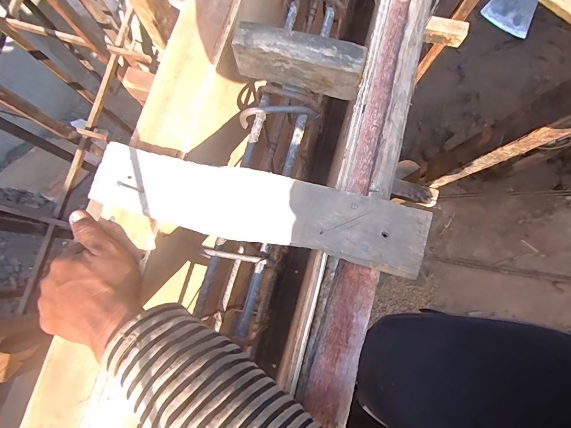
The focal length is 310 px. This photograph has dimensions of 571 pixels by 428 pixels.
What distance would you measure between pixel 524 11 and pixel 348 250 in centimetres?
39.3

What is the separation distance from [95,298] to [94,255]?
4.3cm

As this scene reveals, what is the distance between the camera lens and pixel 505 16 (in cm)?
40.5

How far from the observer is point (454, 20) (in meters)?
1.037

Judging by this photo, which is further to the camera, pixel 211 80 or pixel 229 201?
pixel 211 80

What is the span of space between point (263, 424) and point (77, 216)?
27.1cm

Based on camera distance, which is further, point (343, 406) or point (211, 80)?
point (211, 80)

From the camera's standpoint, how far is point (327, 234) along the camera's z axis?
1.033ft

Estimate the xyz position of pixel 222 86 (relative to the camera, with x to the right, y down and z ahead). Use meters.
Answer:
(-0.079, -0.160, 0.395)

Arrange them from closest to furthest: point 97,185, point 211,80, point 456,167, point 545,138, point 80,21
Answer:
point 97,185 < point 211,80 < point 545,138 < point 456,167 < point 80,21

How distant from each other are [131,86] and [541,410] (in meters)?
0.966

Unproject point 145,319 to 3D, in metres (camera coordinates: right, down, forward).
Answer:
(-0.119, 0.089, 0.267)

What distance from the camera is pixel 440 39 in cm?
109.8

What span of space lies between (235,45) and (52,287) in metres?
0.311

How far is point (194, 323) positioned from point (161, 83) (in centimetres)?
27.4

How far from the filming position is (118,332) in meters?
0.257

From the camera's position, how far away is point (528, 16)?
402 mm

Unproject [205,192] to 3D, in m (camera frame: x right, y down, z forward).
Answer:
(-0.084, -0.023, 0.328)

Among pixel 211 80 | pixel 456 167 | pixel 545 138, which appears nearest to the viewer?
pixel 211 80

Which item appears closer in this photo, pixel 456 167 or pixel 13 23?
pixel 456 167

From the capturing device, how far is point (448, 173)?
0.838 m

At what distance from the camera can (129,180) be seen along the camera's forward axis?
0.333 meters

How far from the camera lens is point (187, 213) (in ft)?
1.066
